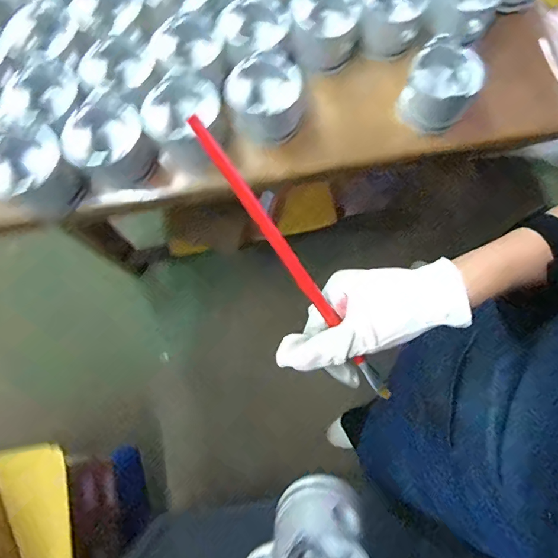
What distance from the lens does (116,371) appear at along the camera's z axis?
1662 millimetres

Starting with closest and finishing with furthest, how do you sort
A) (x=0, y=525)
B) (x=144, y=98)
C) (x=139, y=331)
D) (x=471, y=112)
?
1. (x=144, y=98)
2. (x=471, y=112)
3. (x=0, y=525)
4. (x=139, y=331)

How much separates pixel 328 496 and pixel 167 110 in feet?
1.620

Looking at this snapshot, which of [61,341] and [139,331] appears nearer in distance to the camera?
[61,341]

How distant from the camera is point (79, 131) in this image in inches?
19.89

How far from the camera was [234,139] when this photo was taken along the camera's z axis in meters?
0.556

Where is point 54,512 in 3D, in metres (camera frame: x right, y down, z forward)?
(-0.466, 0.483, 0.882)

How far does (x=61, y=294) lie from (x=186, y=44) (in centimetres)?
137.2

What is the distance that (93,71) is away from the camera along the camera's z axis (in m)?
0.542

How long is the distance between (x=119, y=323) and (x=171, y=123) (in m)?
1.380

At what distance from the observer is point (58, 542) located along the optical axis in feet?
2.878

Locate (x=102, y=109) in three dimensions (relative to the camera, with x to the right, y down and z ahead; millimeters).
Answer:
(-222, -214, 507)

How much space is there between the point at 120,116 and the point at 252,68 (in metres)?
0.187

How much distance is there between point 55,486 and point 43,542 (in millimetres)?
102

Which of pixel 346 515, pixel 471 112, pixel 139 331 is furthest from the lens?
pixel 139 331

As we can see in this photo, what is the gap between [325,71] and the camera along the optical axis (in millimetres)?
581

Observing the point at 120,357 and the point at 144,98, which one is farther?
the point at 120,357

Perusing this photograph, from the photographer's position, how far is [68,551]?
0.877 metres

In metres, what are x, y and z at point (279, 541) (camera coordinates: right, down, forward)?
(0.001, 0.248, 0.398)

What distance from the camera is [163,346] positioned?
1792 mm

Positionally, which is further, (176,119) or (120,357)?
(120,357)

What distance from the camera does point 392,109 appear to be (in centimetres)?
61.4

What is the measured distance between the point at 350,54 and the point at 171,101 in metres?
0.273
